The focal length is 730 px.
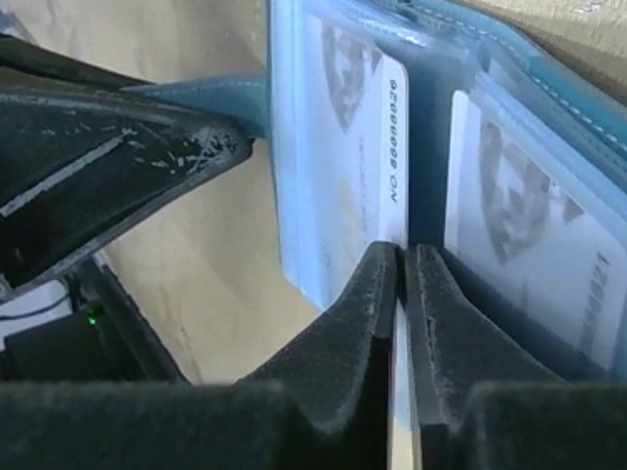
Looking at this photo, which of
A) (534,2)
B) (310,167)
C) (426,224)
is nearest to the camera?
(534,2)

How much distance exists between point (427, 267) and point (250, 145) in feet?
0.36

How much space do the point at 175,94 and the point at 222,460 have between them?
195 millimetres

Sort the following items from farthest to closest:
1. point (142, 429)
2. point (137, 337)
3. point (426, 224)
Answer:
point (137, 337)
point (426, 224)
point (142, 429)

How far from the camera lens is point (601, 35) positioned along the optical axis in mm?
108

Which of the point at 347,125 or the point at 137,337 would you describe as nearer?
the point at 347,125

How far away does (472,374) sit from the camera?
3.14 inches

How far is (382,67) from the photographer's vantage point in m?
0.14

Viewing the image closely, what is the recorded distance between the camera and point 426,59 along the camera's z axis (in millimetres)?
134

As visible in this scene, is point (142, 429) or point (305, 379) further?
point (305, 379)

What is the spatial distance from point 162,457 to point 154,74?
0.951 ft

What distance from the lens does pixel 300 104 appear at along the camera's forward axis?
18.1cm

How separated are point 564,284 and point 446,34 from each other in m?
0.05

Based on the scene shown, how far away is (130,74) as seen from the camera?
0.34 meters

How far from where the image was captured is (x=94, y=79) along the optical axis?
218 millimetres

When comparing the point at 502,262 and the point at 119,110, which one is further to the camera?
the point at 119,110

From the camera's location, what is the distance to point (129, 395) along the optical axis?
0.04 metres

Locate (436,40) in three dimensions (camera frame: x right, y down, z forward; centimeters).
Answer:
(2.3, -3.6, 13.1)

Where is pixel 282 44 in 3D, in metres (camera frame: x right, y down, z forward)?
(-0.007, -0.047, 0.178)

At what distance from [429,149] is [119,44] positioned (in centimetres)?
23.5

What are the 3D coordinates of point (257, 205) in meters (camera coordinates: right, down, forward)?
(-0.018, -0.010, 0.252)

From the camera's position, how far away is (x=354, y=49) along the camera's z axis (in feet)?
0.49

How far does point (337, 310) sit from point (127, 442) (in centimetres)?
7.1
